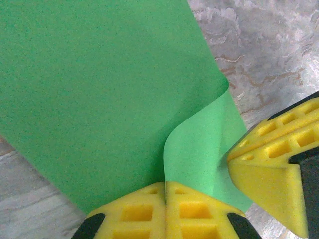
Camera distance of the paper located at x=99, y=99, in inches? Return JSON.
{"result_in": 3.2}
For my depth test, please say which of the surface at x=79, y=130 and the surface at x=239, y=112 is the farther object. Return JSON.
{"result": "surface at x=239, y=112"}
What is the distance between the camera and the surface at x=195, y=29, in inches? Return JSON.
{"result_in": 4.1}
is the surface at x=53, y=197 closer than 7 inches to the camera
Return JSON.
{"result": true}
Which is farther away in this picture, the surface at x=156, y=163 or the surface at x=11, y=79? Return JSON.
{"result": "surface at x=156, y=163"}
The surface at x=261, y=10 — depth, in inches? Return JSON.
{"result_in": 5.1}
